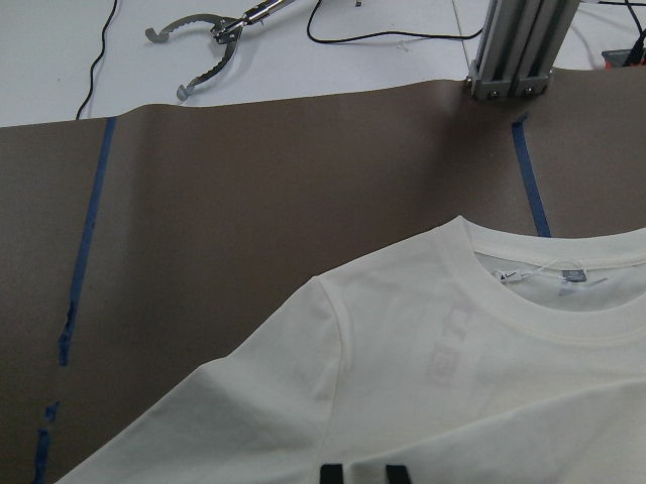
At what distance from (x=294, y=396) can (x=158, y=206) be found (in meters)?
0.216

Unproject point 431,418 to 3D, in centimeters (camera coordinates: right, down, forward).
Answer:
(7.5, 12.5, 32.7)

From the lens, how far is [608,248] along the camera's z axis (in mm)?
372

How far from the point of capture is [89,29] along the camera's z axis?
0.719m

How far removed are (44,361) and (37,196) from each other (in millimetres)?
169

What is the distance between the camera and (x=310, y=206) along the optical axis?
41.7 cm

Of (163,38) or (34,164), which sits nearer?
(34,164)

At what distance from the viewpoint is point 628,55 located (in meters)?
0.561

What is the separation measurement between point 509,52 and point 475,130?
0.233 ft

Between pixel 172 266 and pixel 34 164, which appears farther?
pixel 34 164

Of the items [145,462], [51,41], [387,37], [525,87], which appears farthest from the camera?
[51,41]

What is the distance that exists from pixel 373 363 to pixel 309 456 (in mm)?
79

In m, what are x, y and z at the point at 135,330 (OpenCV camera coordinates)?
(-0.154, 0.073, 0.380)

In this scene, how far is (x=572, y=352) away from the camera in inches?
13.34

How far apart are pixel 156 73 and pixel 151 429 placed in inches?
19.90

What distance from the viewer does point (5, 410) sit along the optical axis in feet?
1.183

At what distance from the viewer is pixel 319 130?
0.455 metres

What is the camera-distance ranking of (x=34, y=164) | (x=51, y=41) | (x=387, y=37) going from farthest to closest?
(x=51, y=41) → (x=387, y=37) → (x=34, y=164)

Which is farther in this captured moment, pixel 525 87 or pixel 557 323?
pixel 525 87

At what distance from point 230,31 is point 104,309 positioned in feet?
1.434

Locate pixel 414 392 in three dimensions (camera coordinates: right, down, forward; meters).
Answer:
(0.065, 0.110, 0.336)

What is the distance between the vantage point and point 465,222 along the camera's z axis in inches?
15.50

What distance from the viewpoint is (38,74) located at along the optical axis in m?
0.686
